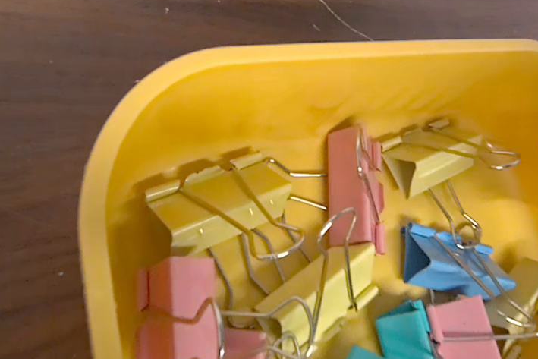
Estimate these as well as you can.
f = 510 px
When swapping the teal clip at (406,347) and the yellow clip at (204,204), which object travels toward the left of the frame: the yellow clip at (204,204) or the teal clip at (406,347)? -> The teal clip
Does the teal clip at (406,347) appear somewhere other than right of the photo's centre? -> No
